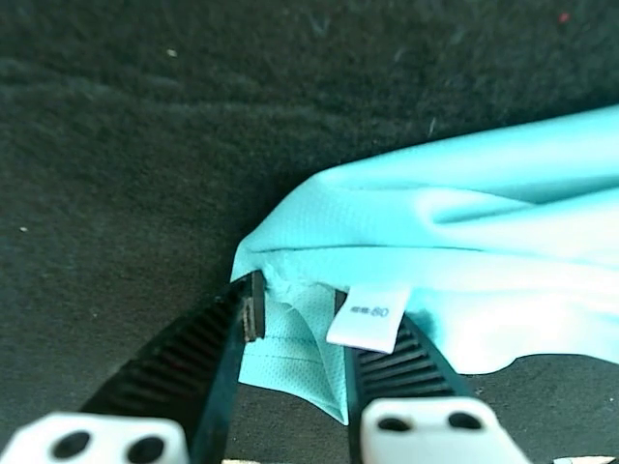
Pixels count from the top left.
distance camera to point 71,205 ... 5.2 in
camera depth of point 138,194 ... 5.1 in
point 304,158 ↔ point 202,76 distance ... 1.3 in
